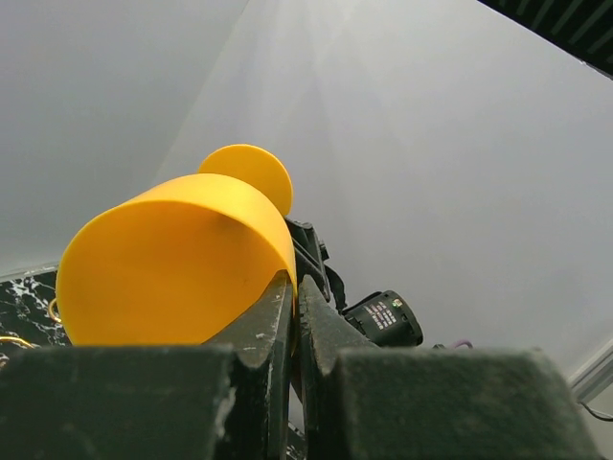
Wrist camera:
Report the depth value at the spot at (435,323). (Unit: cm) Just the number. 76.9
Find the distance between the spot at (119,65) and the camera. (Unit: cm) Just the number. 72.5
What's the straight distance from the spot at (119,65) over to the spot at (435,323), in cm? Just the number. 81.4
